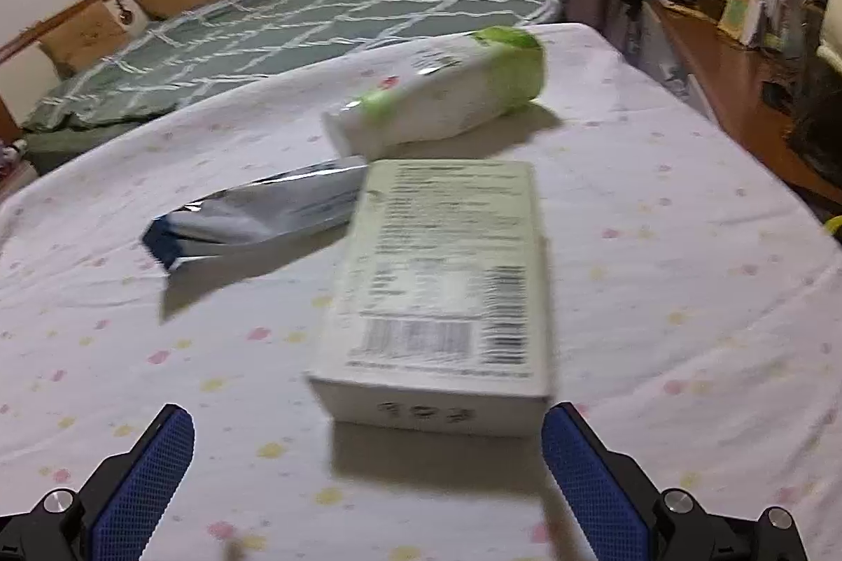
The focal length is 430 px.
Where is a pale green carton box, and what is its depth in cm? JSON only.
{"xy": [440, 294], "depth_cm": 13.6}
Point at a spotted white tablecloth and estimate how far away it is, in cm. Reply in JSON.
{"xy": [297, 532], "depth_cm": 12.3}
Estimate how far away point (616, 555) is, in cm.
6.2
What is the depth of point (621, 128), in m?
0.238
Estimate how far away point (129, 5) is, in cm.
176.5
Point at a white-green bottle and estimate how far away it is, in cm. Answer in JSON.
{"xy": [444, 95], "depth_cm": 22.4}
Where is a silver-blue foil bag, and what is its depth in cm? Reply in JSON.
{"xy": [255, 221], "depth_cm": 20.7}
